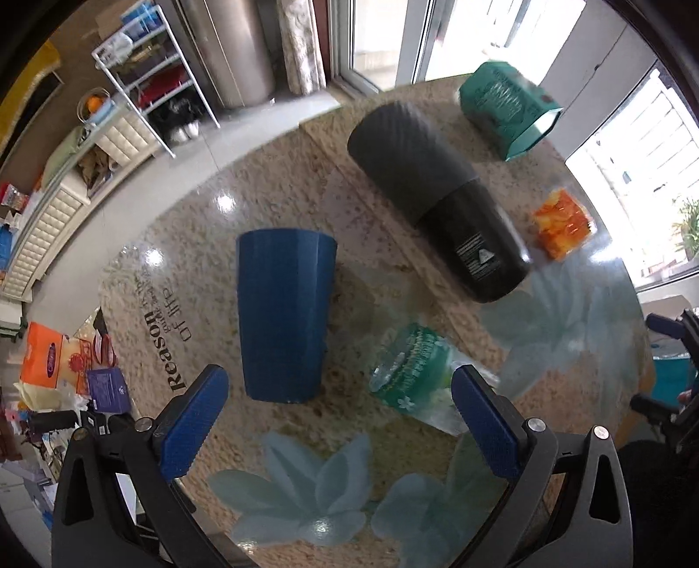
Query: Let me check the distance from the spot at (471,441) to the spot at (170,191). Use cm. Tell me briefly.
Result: ~148.5 centimeters
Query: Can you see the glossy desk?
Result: yep
